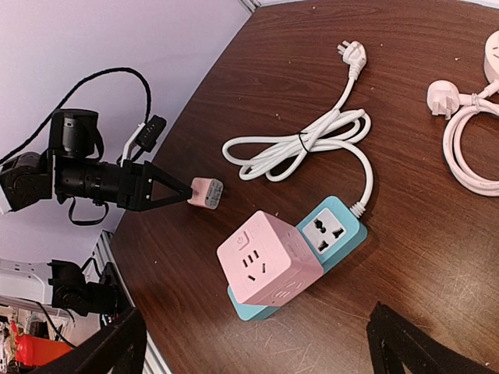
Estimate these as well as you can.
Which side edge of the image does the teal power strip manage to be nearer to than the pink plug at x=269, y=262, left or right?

Right

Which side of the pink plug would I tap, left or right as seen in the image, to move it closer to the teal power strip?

Left

